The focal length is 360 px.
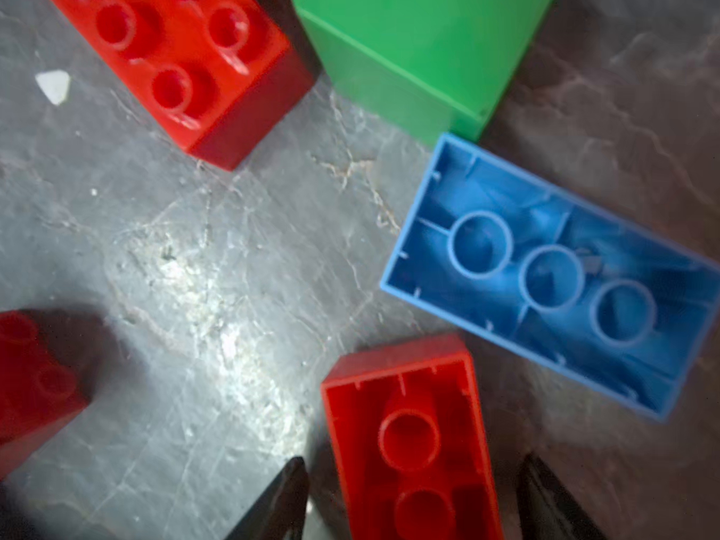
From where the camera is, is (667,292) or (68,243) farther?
(68,243)

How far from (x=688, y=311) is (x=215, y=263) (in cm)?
11.3

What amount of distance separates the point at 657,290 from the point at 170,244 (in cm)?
12.1

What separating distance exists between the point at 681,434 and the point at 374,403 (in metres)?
0.083

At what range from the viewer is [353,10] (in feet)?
0.209

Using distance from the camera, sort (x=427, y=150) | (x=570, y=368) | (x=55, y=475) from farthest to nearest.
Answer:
(x=55, y=475) → (x=427, y=150) → (x=570, y=368)

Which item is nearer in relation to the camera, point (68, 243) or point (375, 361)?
point (375, 361)

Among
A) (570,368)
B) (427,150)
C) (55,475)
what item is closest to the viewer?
(570,368)

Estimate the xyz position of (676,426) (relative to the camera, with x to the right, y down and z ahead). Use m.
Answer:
(0.085, 0.040, 0.085)

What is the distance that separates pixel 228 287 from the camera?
10.3 centimetres

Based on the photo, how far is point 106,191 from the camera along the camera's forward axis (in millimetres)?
107

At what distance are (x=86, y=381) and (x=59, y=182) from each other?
2.02 inches

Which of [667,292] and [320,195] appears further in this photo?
[320,195]

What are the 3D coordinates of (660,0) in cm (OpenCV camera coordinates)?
(7.6, -6.4, 8.2)

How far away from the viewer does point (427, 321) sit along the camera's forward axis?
0.311 feet

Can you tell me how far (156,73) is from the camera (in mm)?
80

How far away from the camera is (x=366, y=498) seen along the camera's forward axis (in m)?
0.081

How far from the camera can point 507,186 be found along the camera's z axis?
0.243 feet

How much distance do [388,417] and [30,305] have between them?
0.345ft

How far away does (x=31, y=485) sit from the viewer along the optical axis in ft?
0.377

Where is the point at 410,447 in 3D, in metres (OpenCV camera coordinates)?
(0.011, 0.036, 0.077)

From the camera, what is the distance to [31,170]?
0.110m
